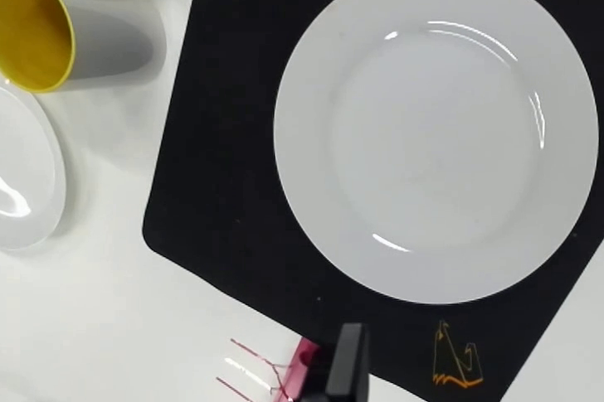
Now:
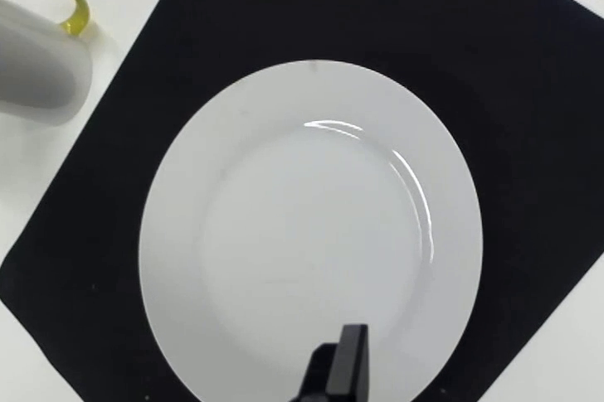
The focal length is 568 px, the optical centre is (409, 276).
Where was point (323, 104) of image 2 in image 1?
[416, 9]
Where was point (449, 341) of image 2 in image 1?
[579, 195]
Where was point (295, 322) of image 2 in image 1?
[435, 209]
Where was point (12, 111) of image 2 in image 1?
[113, 83]
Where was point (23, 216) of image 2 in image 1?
[147, 175]
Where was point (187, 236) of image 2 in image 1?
[318, 159]
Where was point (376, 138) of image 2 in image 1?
[474, 30]
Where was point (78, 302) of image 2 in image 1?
[228, 237]
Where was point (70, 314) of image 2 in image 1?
[224, 248]
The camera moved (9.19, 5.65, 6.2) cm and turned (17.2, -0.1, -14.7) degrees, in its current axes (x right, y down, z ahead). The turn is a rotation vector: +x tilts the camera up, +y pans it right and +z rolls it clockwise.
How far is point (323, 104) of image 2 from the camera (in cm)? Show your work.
Match in image 1: (416, 9)
Lens distortion: small
Corrected for the turn = (416, 9) rotated by (-17.2, 0.1, 14.7) degrees = (457, 204)
Disparity in x = 457 - 323 = 134 px
Pixels from centre = 457 - 409 = 48 px
Depth = (focal length * move right - pixels from centre * move ahead) / disparity = (568 * 9.19 - 48 * 6.2) / 134 = (5219.92 - 297.6) / 134 = 4922.32 / 134 = 36.7 cm
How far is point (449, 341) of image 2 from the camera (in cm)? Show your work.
Match in image 1: (579, 195)
Lens distortion: small
Corrected for the turn = (579, 195) rotated by (-17.2, 0.1, 14.7) degrees = (576, 412)
Disparity in x = 576 - 449 = 127 px
Pixels from centre = 576 - 409 = 167 px
Depth = (focal length * move right - pixels from centre * move ahead) / disparity = (568 * 9.19 - 167 * 6.2) / 127 = (5219.92 - 1035.4) / 127 = 4184.52 / 127 = 32.9 cm
